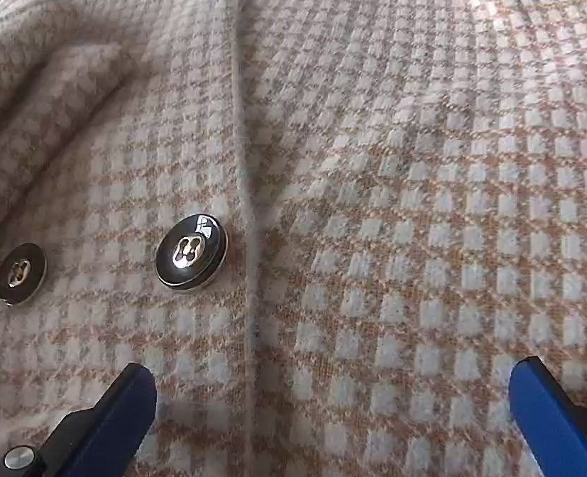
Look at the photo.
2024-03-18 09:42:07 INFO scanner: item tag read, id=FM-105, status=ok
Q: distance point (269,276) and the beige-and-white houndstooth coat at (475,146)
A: It comes to 9.4 cm.
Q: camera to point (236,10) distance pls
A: 23.2 cm, roughly.
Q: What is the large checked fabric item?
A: It is a garment that looks like a coat or jacket.
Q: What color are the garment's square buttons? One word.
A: Black
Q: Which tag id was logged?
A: The id was FM-105.
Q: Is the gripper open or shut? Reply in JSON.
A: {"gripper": "open"}
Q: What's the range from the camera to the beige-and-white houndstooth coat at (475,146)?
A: Roughly 15.8 cm.
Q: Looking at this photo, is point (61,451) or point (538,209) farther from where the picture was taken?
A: I think point (538,209).
